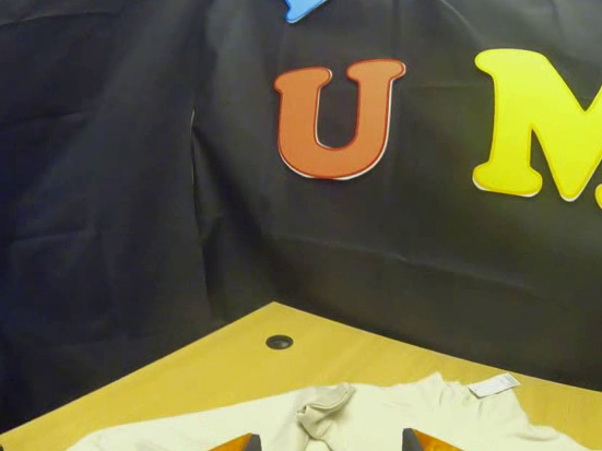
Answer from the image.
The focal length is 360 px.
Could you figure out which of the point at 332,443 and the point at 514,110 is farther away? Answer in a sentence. The farther one is the point at 514,110.
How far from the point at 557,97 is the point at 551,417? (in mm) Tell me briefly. approx 598 mm
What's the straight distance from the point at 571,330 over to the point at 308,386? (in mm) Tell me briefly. Roughly 489 mm.
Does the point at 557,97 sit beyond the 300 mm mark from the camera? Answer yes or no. yes
